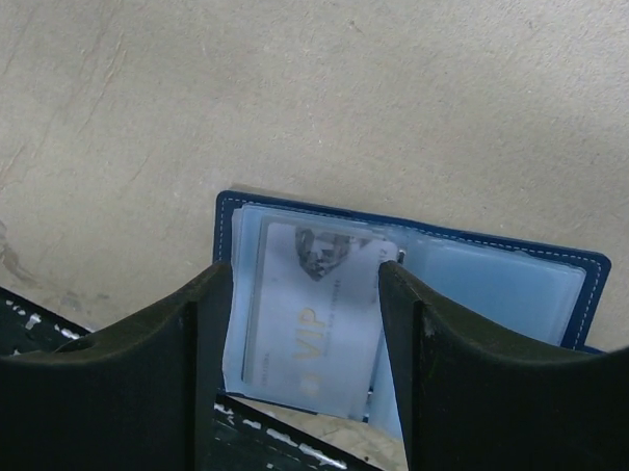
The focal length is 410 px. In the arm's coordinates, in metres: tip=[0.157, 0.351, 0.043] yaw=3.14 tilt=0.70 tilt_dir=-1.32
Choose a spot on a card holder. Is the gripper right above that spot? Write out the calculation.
Card holder: at (489, 276)
Where the gripper would land: (316, 253)
Offset right in the picture ≈ 0.068 m
Offset up in the picture ≈ -0.007 m
Picture right, in the arm's axes = (cos(yaw), sin(yaw)) = (cos(3.14), sin(3.14)) = (-1.000, 0.002)
Picture up, in the arm's axes = (-sin(yaw), cos(yaw)) = (-0.002, -1.000)
Move = offset right × picture right + offset up × picture up = 0.068 × (-1.000, 0.002) + (-0.007) × (-0.002, -1.000) = (-0.068, 0.007) m
Target = tip + move = (0.157, 0.351) + (-0.068, 0.007) = (0.089, 0.358) m
Distance to move = √((-0.068)² + 0.007²) = 0.068 m
Lined up (within 0.02 m)? 0.068 ≥ 0.02, so no
